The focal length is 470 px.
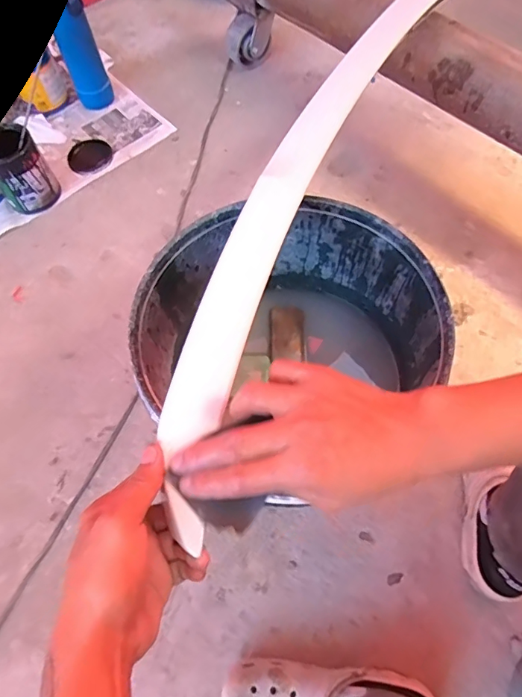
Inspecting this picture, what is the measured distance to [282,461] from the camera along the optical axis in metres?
0.285

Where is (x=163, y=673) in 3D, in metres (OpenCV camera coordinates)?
(-0.124, 0.415, 0.603)

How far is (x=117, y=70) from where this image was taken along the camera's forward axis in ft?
3.647

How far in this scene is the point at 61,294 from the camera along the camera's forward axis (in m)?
0.854

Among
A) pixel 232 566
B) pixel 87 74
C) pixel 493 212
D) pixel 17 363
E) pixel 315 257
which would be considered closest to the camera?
pixel 315 257

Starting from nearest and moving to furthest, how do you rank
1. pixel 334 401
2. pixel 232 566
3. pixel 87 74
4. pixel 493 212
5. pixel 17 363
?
pixel 334 401
pixel 232 566
pixel 17 363
pixel 493 212
pixel 87 74

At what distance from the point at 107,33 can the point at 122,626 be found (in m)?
1.332

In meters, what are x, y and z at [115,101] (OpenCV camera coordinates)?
(-0.331, -0.562, 1.072)

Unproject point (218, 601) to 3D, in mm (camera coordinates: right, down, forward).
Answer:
(-56, 336, 627)

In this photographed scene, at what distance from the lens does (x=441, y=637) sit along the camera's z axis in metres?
0.603

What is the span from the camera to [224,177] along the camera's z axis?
0.965 metres

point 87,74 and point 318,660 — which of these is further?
point 87,74

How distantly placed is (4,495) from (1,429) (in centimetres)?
10.5

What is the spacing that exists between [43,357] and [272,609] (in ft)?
1.764

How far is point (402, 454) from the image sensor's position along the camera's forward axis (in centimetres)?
29.0

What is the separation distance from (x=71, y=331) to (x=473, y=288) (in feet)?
2.316

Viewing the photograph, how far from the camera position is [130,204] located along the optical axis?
3.108ft

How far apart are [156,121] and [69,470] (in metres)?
0.757

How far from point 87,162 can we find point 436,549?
3.161ft

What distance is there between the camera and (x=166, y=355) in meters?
0.534

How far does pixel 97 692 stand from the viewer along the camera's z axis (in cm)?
24.2

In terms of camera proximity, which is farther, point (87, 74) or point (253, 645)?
point (87, 74)

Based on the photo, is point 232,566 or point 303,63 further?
point 303,63
